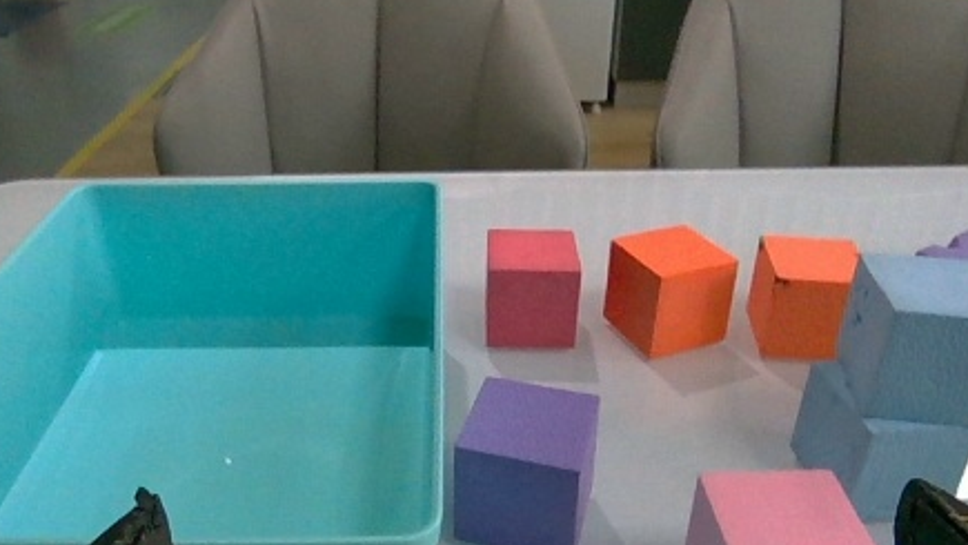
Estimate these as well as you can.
how far ahead along the gripper direction is the blue block at pixel x=931, y=330 257 millimeters forward.
left/right distance from the fingertips to the blue block at pixel x=931, y=330 Maybe 215 millimeters right.
